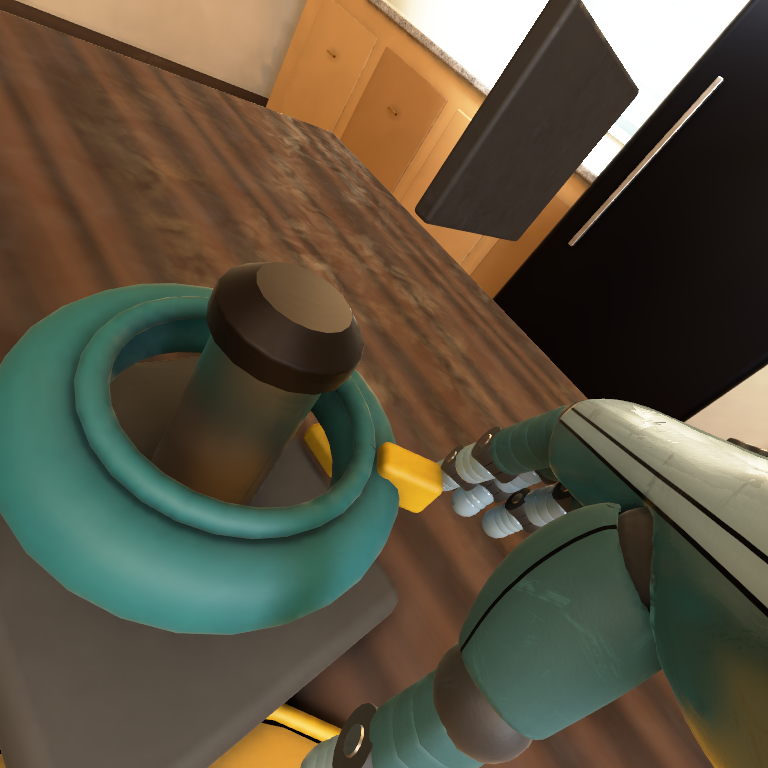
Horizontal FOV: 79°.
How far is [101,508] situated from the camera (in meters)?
0.106

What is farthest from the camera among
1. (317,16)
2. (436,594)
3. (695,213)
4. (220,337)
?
(317,16)

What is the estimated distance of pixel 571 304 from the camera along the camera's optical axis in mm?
1736

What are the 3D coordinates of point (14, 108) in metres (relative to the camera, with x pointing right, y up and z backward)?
(-0.263, 0.196, -0.332)

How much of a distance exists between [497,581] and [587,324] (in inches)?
70.98

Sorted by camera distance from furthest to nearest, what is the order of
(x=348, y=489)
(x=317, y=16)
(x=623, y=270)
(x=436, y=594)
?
(x=317, y=16), (x=623, y=270), (x=436, y=594), (x=348, y=489)

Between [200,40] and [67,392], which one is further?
[200,40]

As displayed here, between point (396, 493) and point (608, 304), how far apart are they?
1721mm

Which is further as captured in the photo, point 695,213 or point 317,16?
point 317,16

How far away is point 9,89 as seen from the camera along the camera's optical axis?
345 millimetres

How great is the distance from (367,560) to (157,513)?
0.201 feet

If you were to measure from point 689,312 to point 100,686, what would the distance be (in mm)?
1769

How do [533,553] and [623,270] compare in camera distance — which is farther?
[623,270]

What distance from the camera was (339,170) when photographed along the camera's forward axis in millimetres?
630

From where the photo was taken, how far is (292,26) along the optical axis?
9.203 feet

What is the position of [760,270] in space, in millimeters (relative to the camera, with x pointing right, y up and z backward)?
(1114, 336, -1383)

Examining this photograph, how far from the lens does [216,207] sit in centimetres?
39.0

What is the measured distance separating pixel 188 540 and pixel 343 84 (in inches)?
112.01

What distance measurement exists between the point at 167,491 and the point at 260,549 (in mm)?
27

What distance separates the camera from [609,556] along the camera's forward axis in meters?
0.069

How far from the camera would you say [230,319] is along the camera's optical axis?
11.3 cm

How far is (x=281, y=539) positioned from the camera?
0.413 ft

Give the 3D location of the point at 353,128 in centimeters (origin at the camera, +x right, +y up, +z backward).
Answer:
(-16.0, 134.1, -245.4)
